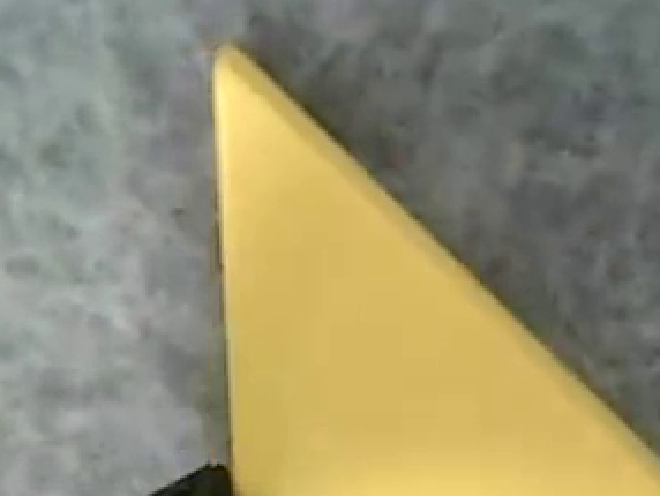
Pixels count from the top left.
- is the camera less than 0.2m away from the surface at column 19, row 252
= yes
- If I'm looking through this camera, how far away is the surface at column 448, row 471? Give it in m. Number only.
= 0.110
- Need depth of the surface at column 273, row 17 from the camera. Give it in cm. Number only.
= 10.3
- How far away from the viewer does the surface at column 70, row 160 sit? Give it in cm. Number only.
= 10.8
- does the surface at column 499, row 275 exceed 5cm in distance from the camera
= yes
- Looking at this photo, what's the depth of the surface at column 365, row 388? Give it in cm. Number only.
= 10.7
